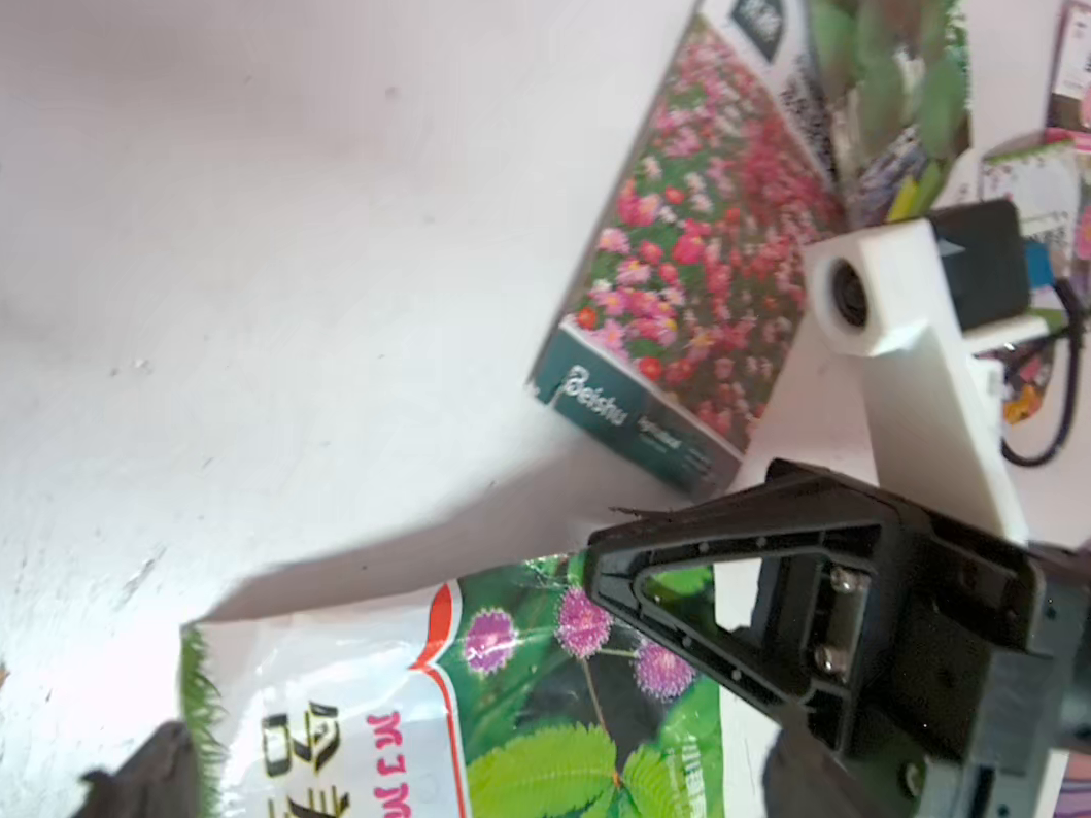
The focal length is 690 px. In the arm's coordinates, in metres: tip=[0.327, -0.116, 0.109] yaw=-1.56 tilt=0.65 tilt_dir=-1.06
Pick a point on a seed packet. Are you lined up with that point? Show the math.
Seed packet: at (677, 325)
Spot straight below the gripper: (263, 533)
Offset right in the picture ≈ 0.144 m
Offset up in the picture ≈ 0.039 m
Picture right, in the arm's axes = (cos(yaw), sin(yaw)) = (cos(-1.56), sin(-1.56)) = (0.011, -1.000)
Picture up, in the arm's axes = (-sin(yaw), cos(yaw)) = (1.000, 0.011)
Move = offset right × picture right + offset up × picture up = 0.144 × (0.011, -1.000) + 0.039 × (1.000, 0.011) = (0.041, -0.144) m
Target = tip + move = (0.327, -0.116) + (0.041, -0.144) = (0.368, -0.260) m
Distance to move = √(0.041² + (-0.144)²) = 0.150 m
Lined up (within 0.02 m)? 0.150 ≥ 0.02, so no
